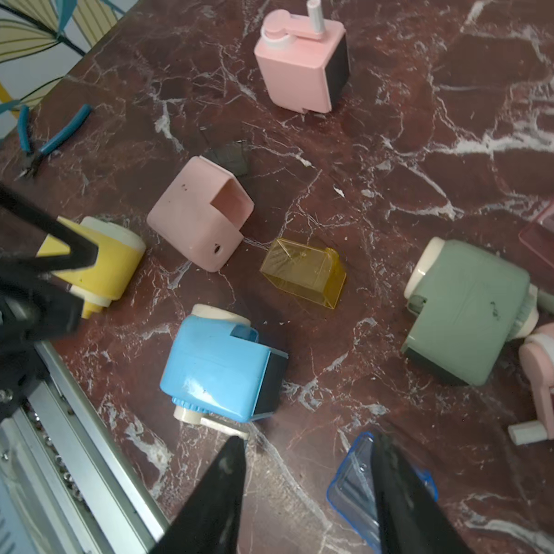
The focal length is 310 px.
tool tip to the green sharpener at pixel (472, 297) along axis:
0.108 m.
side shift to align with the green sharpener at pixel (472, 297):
Right 0.103 m.
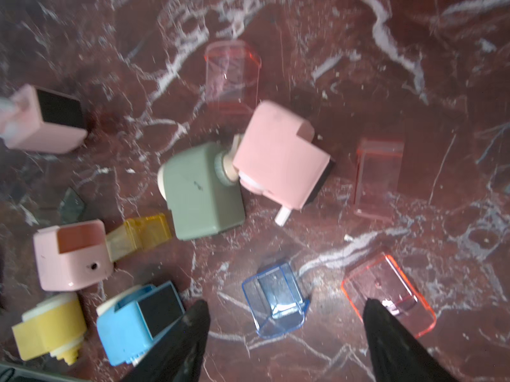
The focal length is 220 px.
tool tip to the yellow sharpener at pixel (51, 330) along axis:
0.120 m.
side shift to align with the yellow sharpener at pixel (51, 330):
Left 0.328 m.
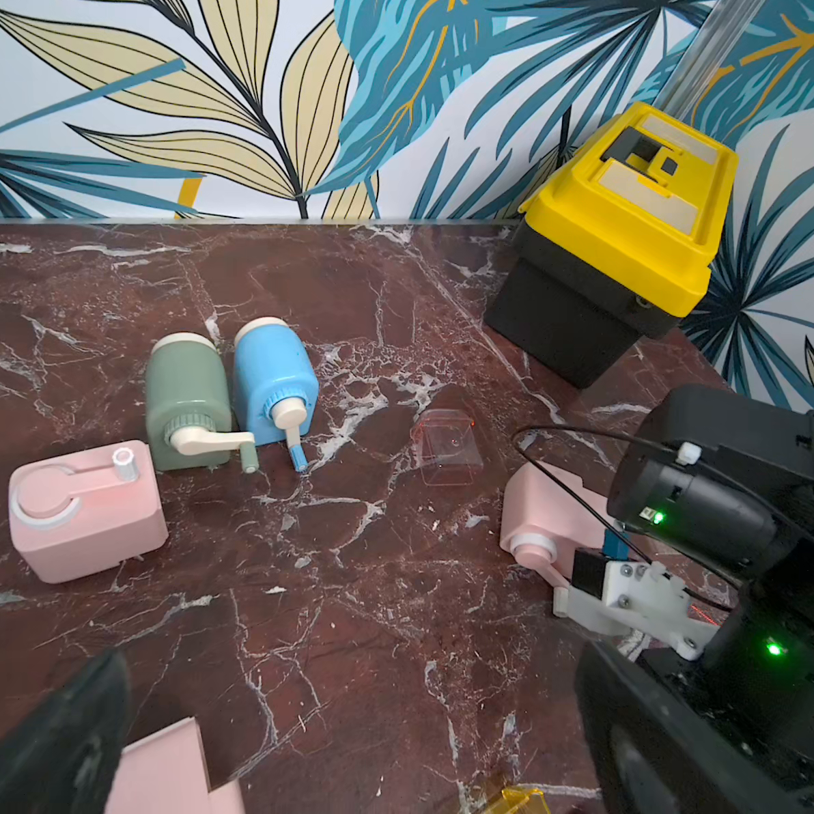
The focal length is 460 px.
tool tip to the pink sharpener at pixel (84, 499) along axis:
0.156 m.
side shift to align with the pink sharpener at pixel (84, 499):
Left 0.160 m.
